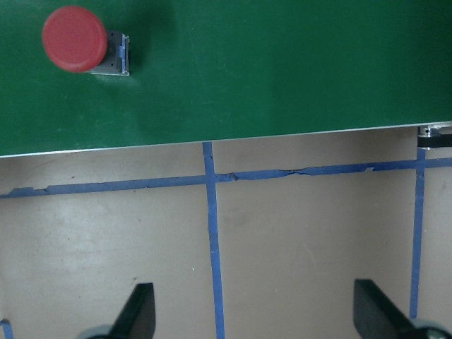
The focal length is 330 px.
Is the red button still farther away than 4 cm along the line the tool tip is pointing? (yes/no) Yes
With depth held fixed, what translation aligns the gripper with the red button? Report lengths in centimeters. left by 10.7; up by 13.9
